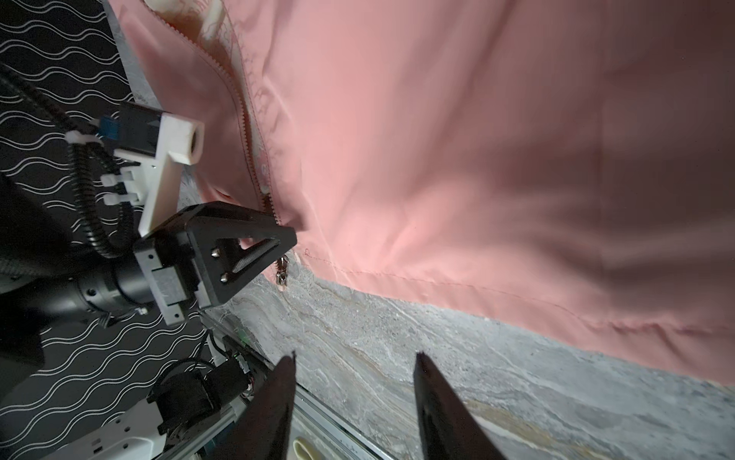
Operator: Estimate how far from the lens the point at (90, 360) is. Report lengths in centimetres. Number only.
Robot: 55.7
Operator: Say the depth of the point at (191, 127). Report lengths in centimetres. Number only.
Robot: 17.2
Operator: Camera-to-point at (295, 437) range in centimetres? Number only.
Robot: 41.5
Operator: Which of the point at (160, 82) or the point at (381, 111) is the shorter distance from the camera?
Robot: point at (381, 111)
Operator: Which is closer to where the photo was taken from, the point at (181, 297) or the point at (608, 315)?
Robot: point at (608, 315)
